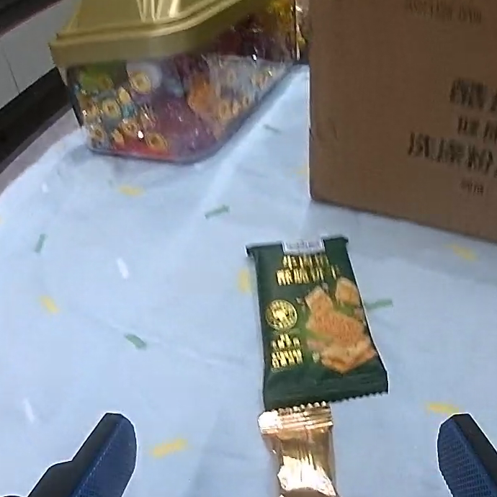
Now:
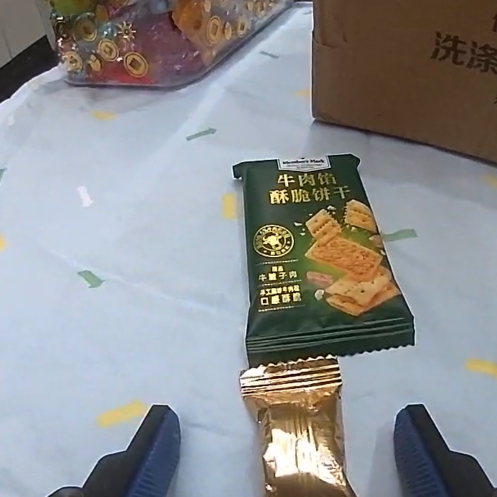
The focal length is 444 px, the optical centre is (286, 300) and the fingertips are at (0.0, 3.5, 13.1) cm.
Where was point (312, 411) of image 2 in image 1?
[311, 443]
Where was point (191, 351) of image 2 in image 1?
[218, 399]
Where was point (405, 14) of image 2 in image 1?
[385, 118]
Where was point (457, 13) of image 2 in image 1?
[428, 117]
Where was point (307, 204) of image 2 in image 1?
[306, 283]
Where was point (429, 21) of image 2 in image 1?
[405, 124]
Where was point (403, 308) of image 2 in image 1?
[379, 365]
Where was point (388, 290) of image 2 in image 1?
[368, 352]
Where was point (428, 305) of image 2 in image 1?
[399, 360]
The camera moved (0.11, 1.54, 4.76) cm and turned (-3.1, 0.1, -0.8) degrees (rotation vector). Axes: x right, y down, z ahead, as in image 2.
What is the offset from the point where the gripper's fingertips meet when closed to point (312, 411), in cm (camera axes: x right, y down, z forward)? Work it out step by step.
Same point in image 1: (311, 443)
Lens distortion: small
Corrected for the turn = (311, 443) rotated by (3.1, -0.1, 0.8) degrees = (308, 417)
Disparity in y = 417 − 411 = 6 px, too small to triangulate
Depth by eye ≈ 12.0 cm
Right of the camera = (x − centre x) × depth / focal length = (312 − 286) × 12.0 / 444 = 0.7 cm
Down from the camera = (y − centre y) × depth / focal length = (411 − 300) × 12.0 / 444 = 3.0 cm
Offset = (right, down, depth) − fingertips = (0.7, 3.0, 12.0) − (0.0, 3.5, 13.1) = (0.7, -0.5, -1.1) cm
Between the fingers? yes
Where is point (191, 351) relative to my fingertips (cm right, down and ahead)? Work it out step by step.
Same point in image 1: (218, 399)
Lens distortion: small
Corrected for the turn = (218, 399) rotated by (3.1, -0.1, 0.8) degrees = (217, 373)
Disparity in x = 217 − 191 = 26 px
Pixels from centre = 217 − 286 = -69 px
Depth = (focal length × move right − pixels from centre × move ahead) / disparity = (444 × 0.11 − (-69) × 4.76) / 26 = (48.84 − (-328.44)) / 26 = 377.28 / 26 = 14.5 cm
Right of the camera = (x − centre x) × depth / focal length = (191 − 286) × 14.5 / 444 = -3.1 cm
Down from the camera = (y − centre y) × depth / focal length = (351 − 300) × 14.5 / 444 = 1.7 cm
Offset = (right, down, depth) − fingertips = (-3.1, 1.7, 14.5) − (0.0, 3.5, 13.1) = (-3.1, -1.8, 1.4) cm
Between the fingers? no
